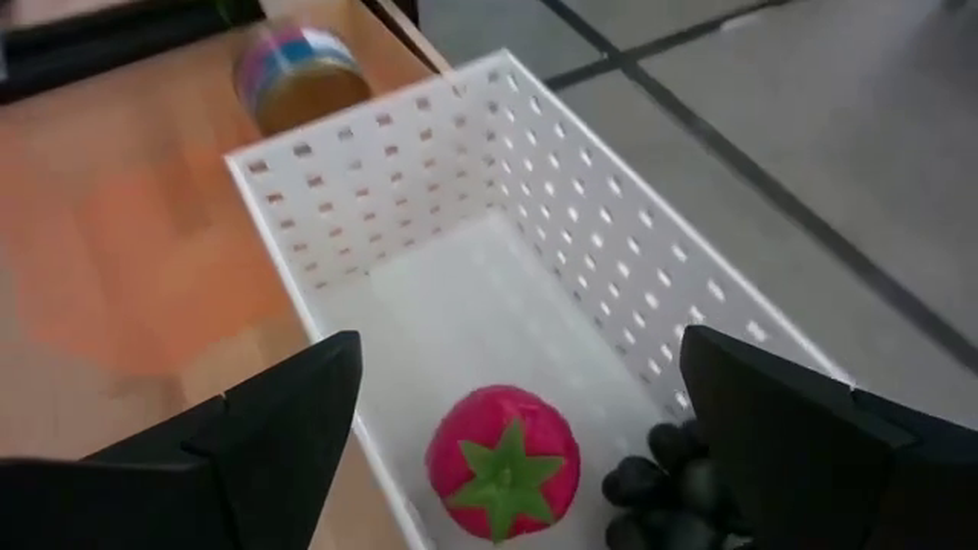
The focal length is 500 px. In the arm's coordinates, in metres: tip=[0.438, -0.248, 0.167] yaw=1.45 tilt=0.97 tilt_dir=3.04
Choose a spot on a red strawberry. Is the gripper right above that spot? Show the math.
Red strawberry: at (505, 456)
Where the gripper would land: (521, 465)
Error right in the picture ≈ -0.006 m
Error up in the picture ≈ 0.002 m
Picture right, in the arm's axes = (cos(yaw), sin(yaw)) = (cos(1.45), sin(1.45)) = (0.121, 0.993)
Picture up, in the arm's axes = (-sin(yaw), cos(yaw)) = (-0.993, 0.121)
Move = error right × picture right + error up × picture up = -0.006 × (0.121, 0.993) + 0.002 × (-0.993, 0.121) = (-0.003, -0.006) m
New position = tip + move = (0.438, -0.248) + (-0.003, -0.006) = (0.435, -0.254) m
Length of the move = √((-0.003)² + (-0.006)²) = 0.007 m
Lined up (within 0.02 m)? 0.007 < 0.02, so yes
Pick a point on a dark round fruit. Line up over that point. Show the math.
Dark round fruit: at (670, 445)
Where the gripper would land: (521, 465)
Error right in the picture ≈ 0.064 m
Error up in the picture ≈ 0.013 m
Picture right, in the arm's axes = (cos(yaw), sin(yaw)) = (cos(1.45), sin(1.45)) = (0.121, 0.993)
Picture up, in the arm's axes = (-sin(yaw), cos(yaw)) = (-0.993, 0.121)
Move = error right × picture right + error up × picture up = 0.064 × (0.121, 0.993) + 0.013 × (-0.993, 0.121) = (-0.005, 0.065) m
New position = tip + move = (0.438, -0.248) + (-0.005, 0.065) = (0.433, -0.183) m
Length of the move = √((-0.005)² + 0.065²) = 0.065 m
Lined up before moving (within 0.02 m)? 0.065 ≥ 0.02, so no
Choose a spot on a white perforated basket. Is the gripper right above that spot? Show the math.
White perforated basket: at (474, 239)
Where the gripper would land: (521, 465)
Error right in the picture ≈ -0.023 m
Error up in the picture ≈ 0.157 m
Picture right, in the arm's axes = (cos(yaw), sin(yaw)) = (cos(1.45), sin(1.45)) = (0.121, 0.993)
Picture up, in the arm's axes = (-sin(yaw), cos(yaw)) = (-0.993, 0.121)
Move = error right × picture right + error up × picture up = -0.023 × (0.121, 0.993) + 0.157 × (-0.993, 0.121) = (-0.159, -0.004) m
New position = tip + move = (0.438, -0.248) + (-0.159, -0.004) = (0.279, -0.252) m
Length of the move = √((-0.159)² + (-0.004)²) = 0.159 m
Lined up (within 0.02 m)? 0.159 ≥ 0.02, so no
